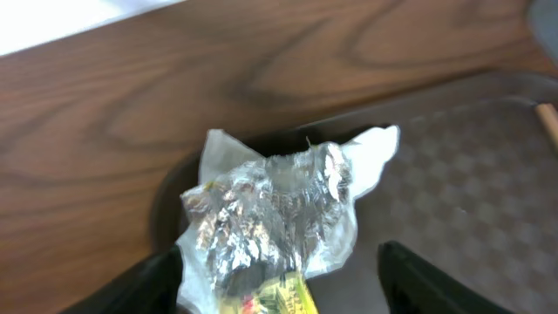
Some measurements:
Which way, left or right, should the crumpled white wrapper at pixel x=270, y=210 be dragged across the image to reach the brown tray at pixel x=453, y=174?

right

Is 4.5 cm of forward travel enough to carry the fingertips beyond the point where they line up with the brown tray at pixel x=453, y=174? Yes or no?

No.

